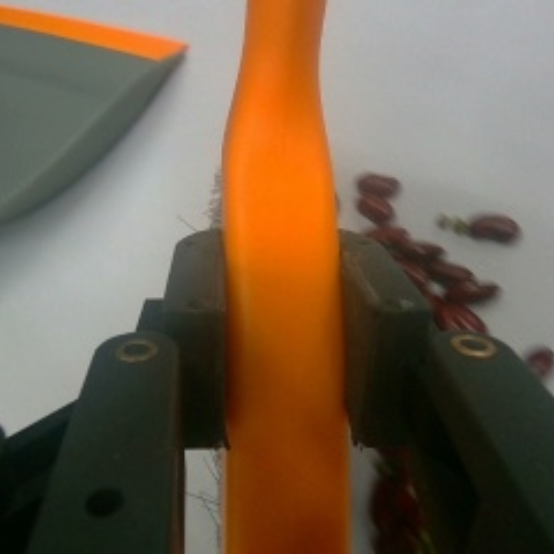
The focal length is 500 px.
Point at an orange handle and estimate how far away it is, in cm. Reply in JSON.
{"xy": [287, 460], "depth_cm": 8.5}
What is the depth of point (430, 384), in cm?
7.2
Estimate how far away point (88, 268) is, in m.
0.222
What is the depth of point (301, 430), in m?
0.085
